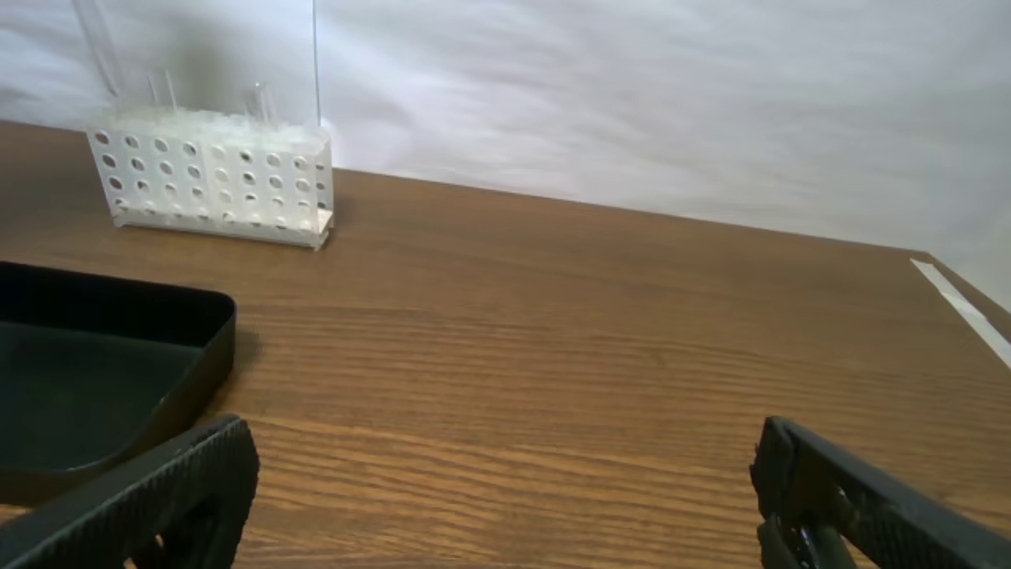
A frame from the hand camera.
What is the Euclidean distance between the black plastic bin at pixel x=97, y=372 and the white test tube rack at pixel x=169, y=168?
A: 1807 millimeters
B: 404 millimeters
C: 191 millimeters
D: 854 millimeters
C: 191 millimeters
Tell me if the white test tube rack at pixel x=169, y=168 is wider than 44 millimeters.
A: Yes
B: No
A: Yes
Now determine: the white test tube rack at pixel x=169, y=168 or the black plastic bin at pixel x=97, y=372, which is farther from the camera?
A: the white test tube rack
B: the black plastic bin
A: the white test tube rack
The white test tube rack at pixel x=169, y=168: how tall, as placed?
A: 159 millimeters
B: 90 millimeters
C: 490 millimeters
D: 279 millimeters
B: 90 millimeters
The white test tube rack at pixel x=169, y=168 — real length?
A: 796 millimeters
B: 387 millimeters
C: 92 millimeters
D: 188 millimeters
D: 188 millimeters
